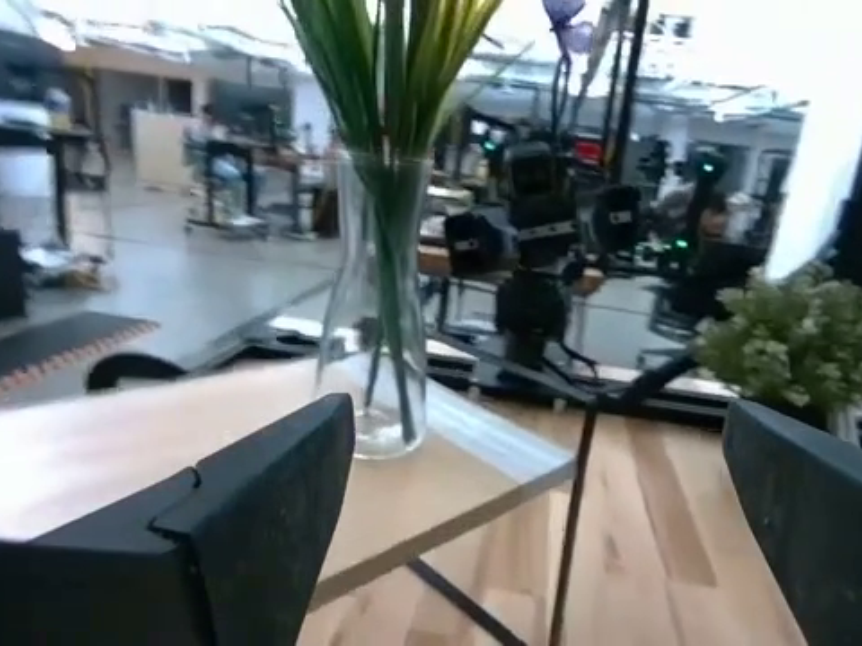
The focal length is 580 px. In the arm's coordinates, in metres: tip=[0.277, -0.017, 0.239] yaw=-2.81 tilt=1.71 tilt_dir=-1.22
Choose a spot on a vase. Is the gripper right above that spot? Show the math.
Vase: pixel (374, 357)
Spot straight below the gripper: below the picture
Offset right in the picture ≈ -0.065 m
Offset up in the picture ≈ 0.162 m
Picture right, in the arm's axes = (cos(yaw), sin(yaw)) = (cos(-2.81), sin(-2.81)) = (-0.946, -0.326)
Picture up, in the arm's axes = (-sin(yaw), cos(yaw)) = (0.326, -0.946)
Move = offset right × picture right + offset up × picture up = -0.065 × (-0.946, -0.326) + 0.162 × (0.326, -0.946) = (0.114, -0.132) m
New position = tip + move = (0.277, -0.017) + (0.114, -0.132) = (0.391, -0.149) m
Distance to move = √(0.114² + (-0.132)²) = 0.174 m
Lined up (within 0.02 m)? 0.174 ≥ 0.02, so no
